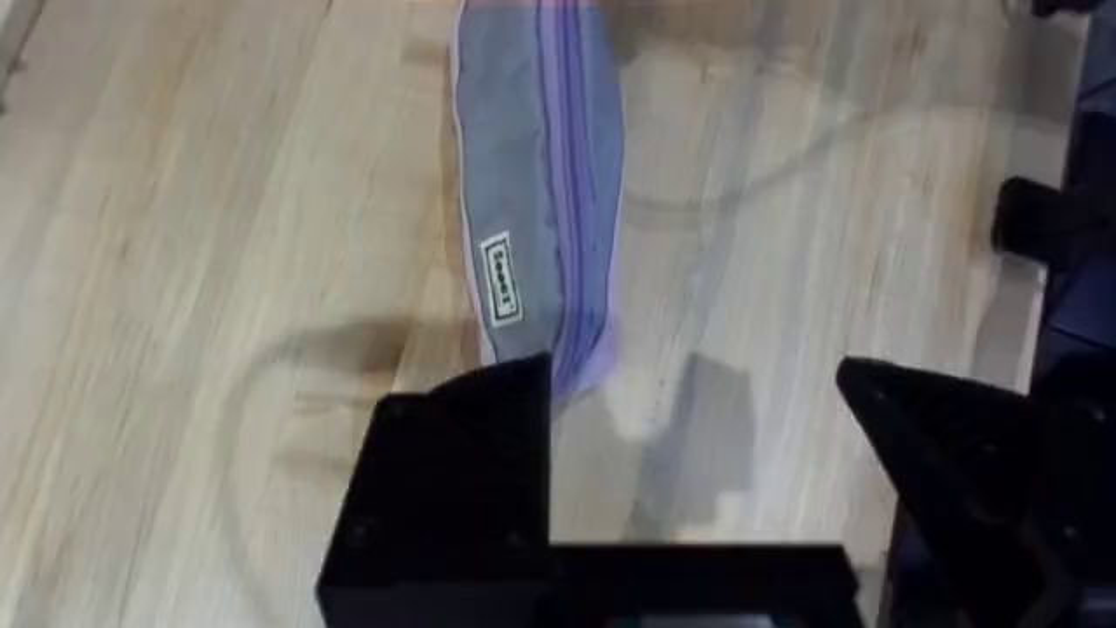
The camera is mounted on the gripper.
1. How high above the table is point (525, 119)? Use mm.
about 77mm
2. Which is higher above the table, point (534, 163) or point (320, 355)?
point (534, 163)
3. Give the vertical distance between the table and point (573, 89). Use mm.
about 92mm
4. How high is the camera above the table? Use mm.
about 339mm
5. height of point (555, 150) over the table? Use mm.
about 86mm
